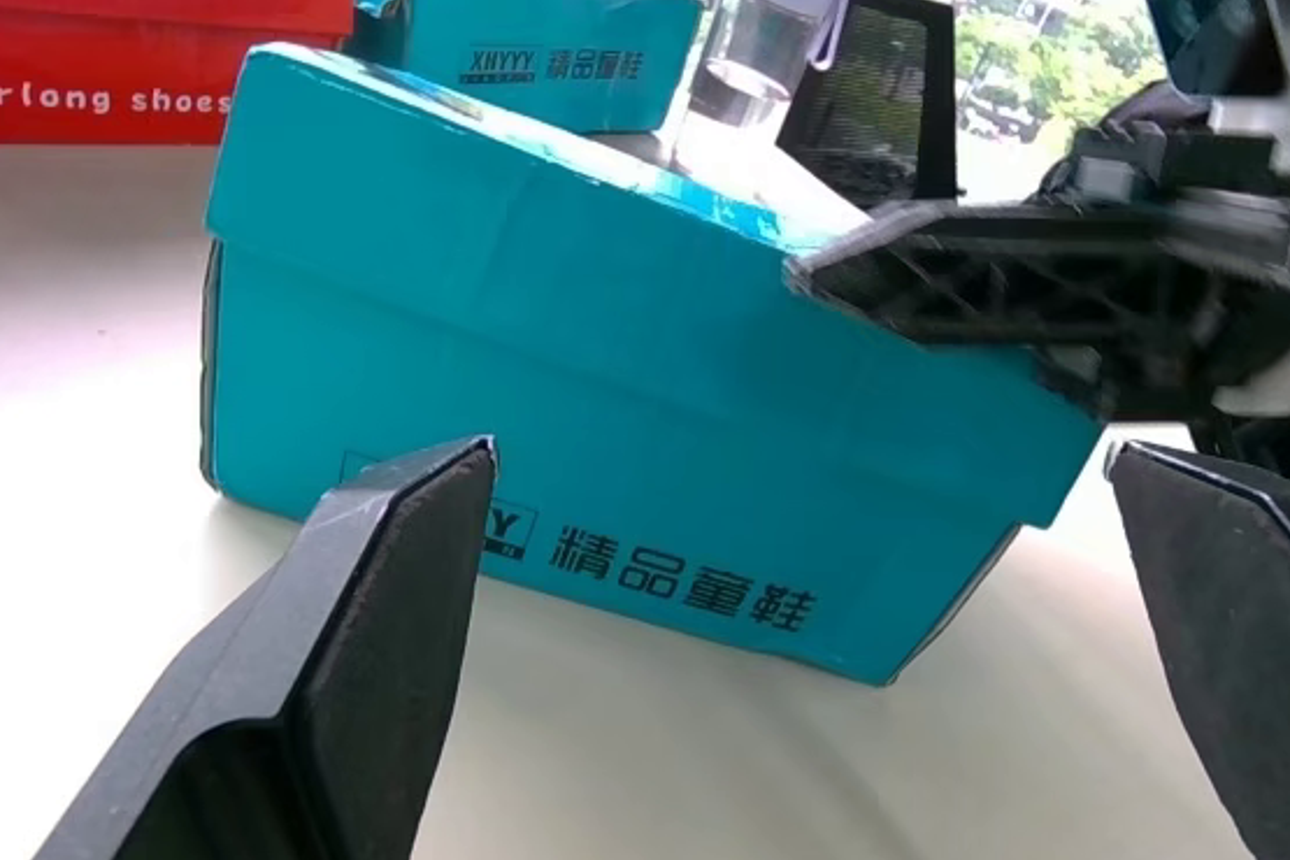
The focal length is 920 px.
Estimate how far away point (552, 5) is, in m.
0.41
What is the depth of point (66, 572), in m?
0.19
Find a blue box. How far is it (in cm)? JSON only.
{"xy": [742, 468], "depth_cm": 21.3}
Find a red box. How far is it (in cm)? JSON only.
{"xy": [117, 38], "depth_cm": 28.0}
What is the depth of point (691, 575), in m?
0.23
